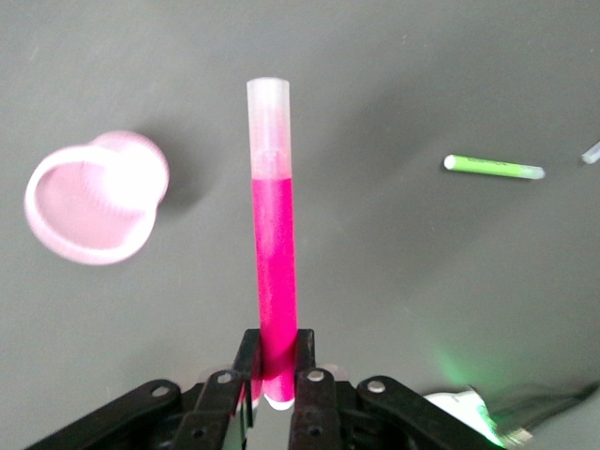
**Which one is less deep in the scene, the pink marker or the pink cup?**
pink marker

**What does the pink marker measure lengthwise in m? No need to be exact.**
0.13

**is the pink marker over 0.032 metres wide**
No.

